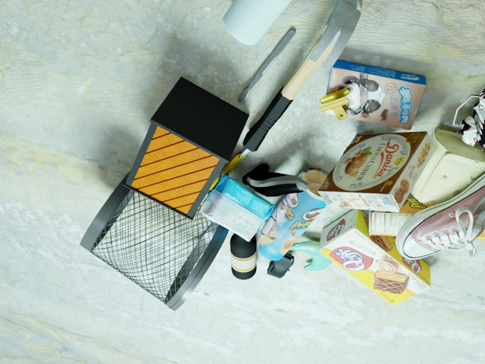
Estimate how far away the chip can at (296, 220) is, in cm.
99.0
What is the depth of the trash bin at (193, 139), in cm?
88.6
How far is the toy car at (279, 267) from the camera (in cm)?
111.7
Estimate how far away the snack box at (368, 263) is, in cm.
103.1
